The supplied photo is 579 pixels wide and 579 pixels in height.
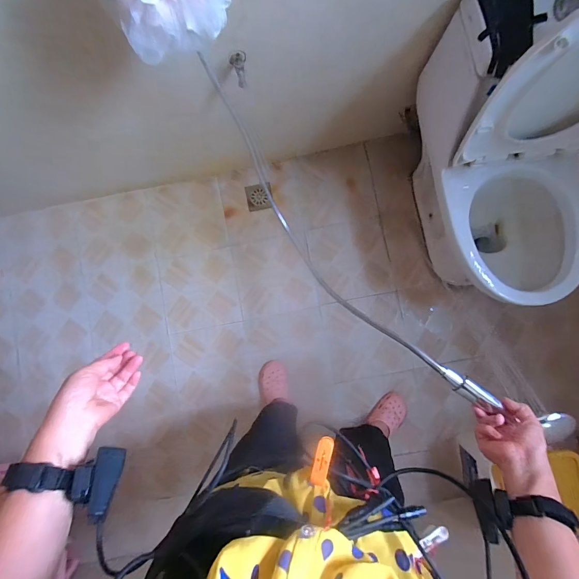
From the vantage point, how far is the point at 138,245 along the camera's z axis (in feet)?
4.315

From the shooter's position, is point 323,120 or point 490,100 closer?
point 490,100

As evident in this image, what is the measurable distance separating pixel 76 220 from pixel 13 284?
353 mm

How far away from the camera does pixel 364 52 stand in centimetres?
113.2

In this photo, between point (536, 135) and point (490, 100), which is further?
point (536, 135)

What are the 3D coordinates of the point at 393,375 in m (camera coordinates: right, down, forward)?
(0.388, 0.322, 1.234)

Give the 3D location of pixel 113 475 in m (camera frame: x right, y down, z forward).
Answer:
(-0.198, 0.209, 0.371)

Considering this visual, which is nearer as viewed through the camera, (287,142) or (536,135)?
(536,135)

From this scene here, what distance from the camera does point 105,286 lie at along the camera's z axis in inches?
52.13

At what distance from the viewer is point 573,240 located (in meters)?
0.924

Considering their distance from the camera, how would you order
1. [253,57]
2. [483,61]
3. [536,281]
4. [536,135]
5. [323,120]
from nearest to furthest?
[483,61] → [536,135] → [536,281] → [253,57] → [323,120]

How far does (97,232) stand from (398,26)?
1.338m

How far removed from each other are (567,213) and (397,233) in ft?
1.706

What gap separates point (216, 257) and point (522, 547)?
117.4 centimetres

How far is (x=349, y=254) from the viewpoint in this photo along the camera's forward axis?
1301 mm

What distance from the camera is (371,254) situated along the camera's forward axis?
1302 millimetres

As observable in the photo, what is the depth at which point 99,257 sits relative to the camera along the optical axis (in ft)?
4.421

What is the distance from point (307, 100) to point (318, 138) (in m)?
0.142

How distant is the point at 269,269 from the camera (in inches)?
51.99

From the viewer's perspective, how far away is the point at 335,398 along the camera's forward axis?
123.8cm

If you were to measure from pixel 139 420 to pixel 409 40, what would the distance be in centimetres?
158.6

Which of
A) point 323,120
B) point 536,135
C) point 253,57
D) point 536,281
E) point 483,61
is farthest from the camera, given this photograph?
point 323,120

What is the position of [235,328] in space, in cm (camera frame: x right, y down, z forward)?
(-21.4, 15.5, 130.6)
